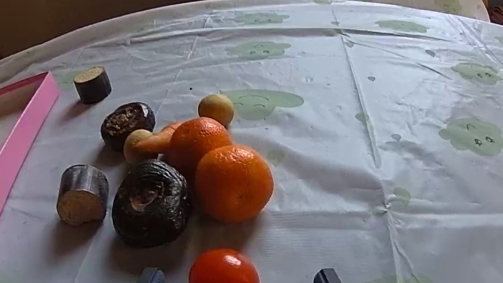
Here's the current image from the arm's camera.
Estimate the true distance between the small red tomato at (224, 278) and the orange at (233, 184). In centimetres, please. Return JSON. Answer: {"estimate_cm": 4.8}
Which of these is closer to the viewer: the orange at (233, 184) or the small red tomato at (224, 278)? Return JSON. Answer: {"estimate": "small red tomato"}
Quick check: width of the orange at (233, 184), in centimetres? Return JSON. Answer: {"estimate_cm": 4.0}
